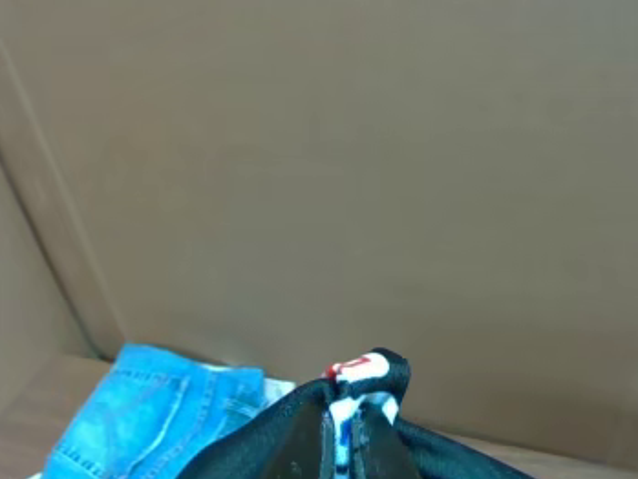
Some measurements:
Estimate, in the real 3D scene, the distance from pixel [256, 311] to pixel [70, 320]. about 36.9 centimeters
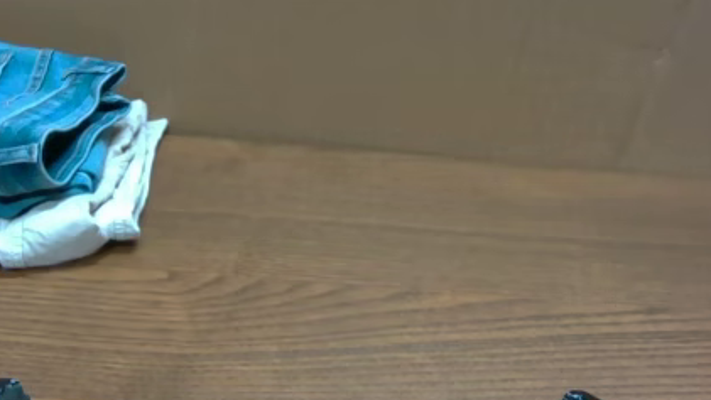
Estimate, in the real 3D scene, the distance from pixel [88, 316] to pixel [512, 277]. about 31.4 centimeters
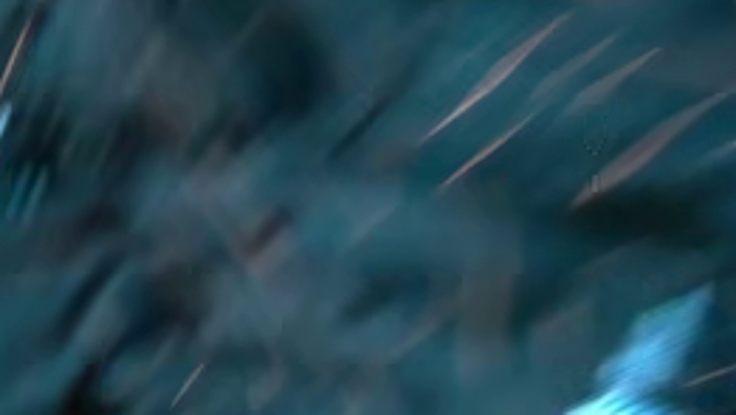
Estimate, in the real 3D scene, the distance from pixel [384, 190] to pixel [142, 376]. about 12.4 centimeters
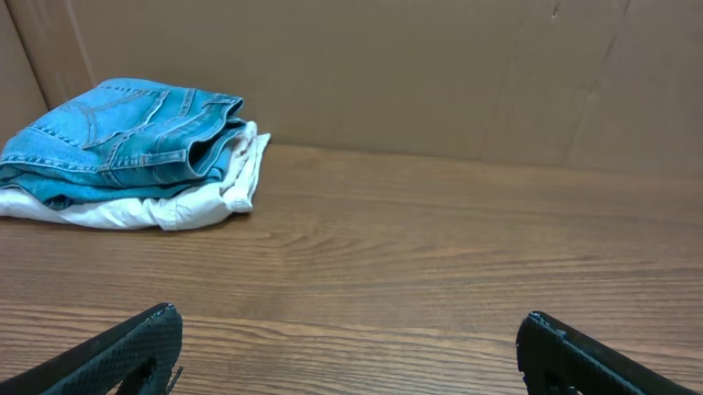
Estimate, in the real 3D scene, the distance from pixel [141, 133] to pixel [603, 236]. about 57.0 centimeters
